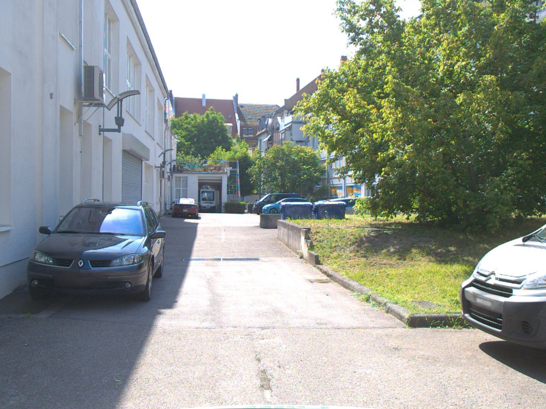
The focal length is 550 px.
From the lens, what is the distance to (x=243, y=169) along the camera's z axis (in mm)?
67619

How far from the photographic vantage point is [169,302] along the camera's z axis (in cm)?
812

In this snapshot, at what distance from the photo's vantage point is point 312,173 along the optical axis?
199ft

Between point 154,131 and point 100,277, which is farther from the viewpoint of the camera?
point 154,131

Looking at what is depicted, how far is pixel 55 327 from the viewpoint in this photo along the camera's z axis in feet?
21.1

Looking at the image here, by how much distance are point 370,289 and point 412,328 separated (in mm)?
2156

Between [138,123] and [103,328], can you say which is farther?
[138,123]

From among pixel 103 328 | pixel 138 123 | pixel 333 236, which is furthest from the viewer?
pixel 138 123

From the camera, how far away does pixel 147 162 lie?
29204 mm

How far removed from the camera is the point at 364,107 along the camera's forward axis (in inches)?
593

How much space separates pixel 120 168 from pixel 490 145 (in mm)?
12522

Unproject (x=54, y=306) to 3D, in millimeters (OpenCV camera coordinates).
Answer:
(-3108, 1382, 7767)

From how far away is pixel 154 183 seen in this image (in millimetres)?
32737

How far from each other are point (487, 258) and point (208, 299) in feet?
13.6

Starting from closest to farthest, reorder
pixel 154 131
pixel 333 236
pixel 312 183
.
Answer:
pixel 333 236 < pixel 154 131 < pixel 312 183

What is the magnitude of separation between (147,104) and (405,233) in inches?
810

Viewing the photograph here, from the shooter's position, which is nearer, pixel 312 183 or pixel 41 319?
pixel 41 319

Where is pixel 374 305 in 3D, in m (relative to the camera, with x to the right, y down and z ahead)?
(1.53, 1.46, 8.36)

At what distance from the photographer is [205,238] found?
21.2m

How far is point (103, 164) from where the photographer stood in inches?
624

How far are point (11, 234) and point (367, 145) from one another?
9.41 meters

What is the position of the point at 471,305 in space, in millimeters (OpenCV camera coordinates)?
(2236, 1092, 6288)

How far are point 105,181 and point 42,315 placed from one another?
11.4 meters
